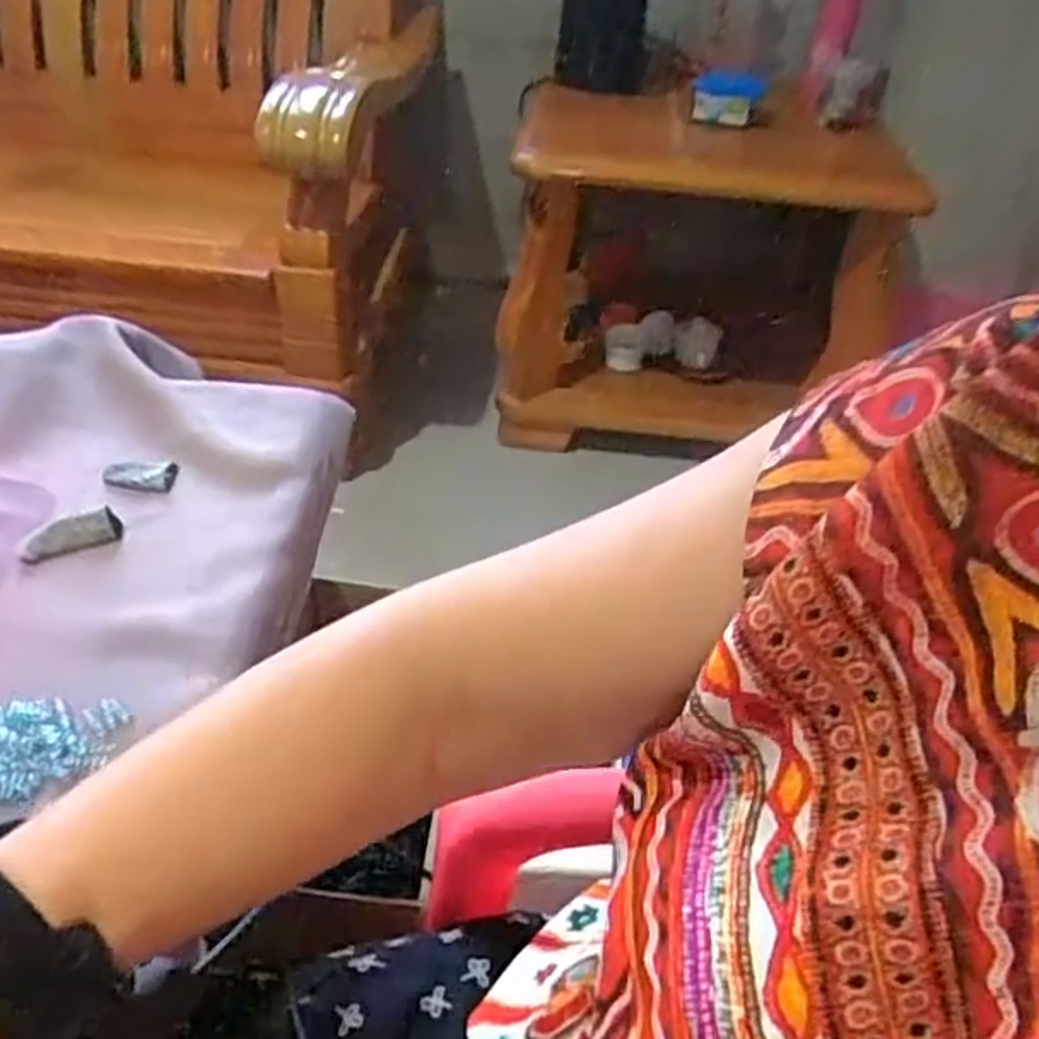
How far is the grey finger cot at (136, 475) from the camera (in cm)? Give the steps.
Endpoints: (102, 476), (177, 477)
Real span: about 5.1 cm
Apparent span = sqrt((177 - 102)^2 + (477 - 476)^2) = 75 px
Focal length: about 960 px
Depth = focal length * real span / apparent span = 960 * 5.1 / 75 = 65.3 cm
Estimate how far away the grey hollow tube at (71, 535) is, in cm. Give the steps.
Endpoints: (19, 553), (123, 524)
Real span: about 6.6 cm
Apparent span = sqrt((123 - 19)^2 + (553 - 524)^2) = 108 px
Depth = focal length * real span / apparent span = 960 * 6.6 / 108 = 58.7 cm
